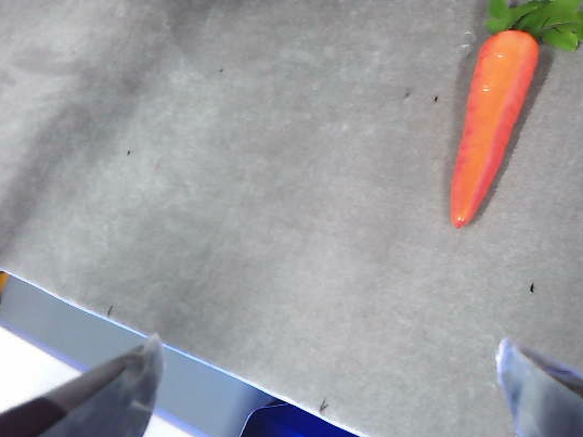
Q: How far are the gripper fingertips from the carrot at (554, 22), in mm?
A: Around 320 millimetres to the carrot at (554, 22).
